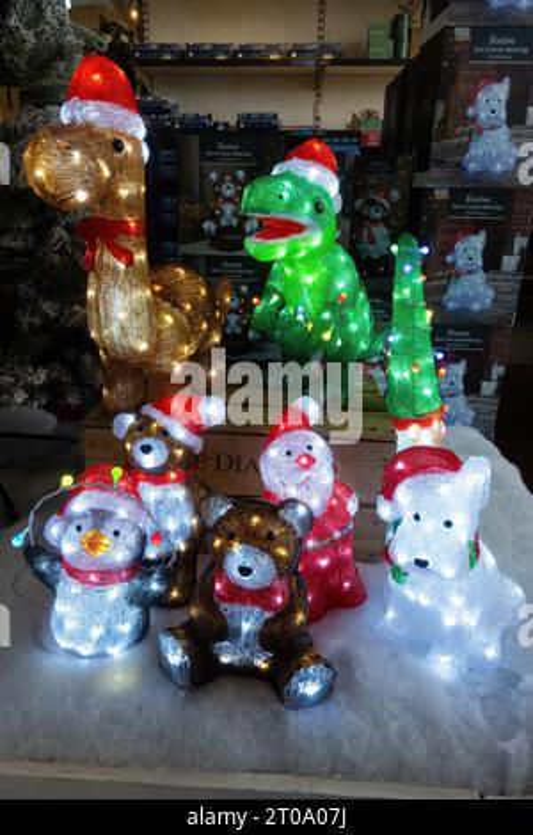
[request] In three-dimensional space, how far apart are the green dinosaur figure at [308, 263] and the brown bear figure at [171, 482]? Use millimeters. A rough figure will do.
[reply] About 317 millimeters, straight-line.
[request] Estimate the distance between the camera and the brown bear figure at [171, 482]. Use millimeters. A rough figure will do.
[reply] It's about 1065 millimeters away.
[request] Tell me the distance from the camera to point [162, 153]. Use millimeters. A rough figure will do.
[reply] That's 1574 millimeters.
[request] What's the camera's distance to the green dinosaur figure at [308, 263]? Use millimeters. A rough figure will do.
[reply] The green dinosaur figure at [308, 263] sits about 1179 millimeters away.
